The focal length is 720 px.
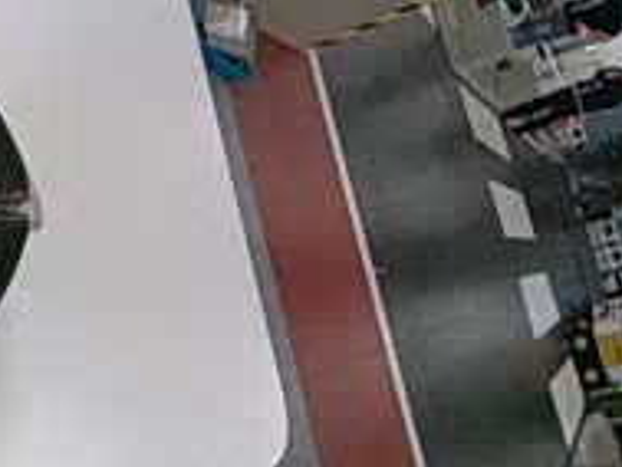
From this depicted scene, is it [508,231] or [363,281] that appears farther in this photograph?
[508,231]

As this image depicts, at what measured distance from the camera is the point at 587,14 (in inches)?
301.51

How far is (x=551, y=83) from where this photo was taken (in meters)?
9.02

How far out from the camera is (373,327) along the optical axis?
3.00 m

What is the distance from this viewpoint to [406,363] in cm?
324.4

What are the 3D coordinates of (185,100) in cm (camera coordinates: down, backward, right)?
(-9.3, -48.9, -8.7)

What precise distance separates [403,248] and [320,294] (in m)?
1.19

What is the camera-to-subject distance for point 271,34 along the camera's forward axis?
2868 millimetres

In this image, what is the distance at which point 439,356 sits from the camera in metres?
3.72

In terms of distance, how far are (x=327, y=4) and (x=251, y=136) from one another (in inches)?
26.22

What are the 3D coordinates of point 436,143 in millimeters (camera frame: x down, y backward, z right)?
(-652, -5153, 883)

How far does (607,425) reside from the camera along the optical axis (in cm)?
803.0

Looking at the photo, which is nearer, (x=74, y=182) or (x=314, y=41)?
(x=74, y=182)

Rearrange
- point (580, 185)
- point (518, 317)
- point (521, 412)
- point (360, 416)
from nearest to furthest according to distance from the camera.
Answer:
1. point (360, 416)
2. point (521, 412)
3. point (518, 317)
4. point (580, 185)

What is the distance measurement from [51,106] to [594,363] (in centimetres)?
890.8

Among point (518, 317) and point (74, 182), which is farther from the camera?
point (518, 317)

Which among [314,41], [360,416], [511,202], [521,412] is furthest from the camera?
[511,202]

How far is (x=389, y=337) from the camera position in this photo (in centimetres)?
315.7

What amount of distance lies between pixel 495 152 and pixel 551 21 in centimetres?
161.9

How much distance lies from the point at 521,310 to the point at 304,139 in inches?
156.87

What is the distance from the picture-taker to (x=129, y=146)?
0.42 m

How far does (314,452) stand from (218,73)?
124.2 centimetres

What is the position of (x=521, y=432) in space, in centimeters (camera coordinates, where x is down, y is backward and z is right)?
(133.4, -494.6, 140.5)
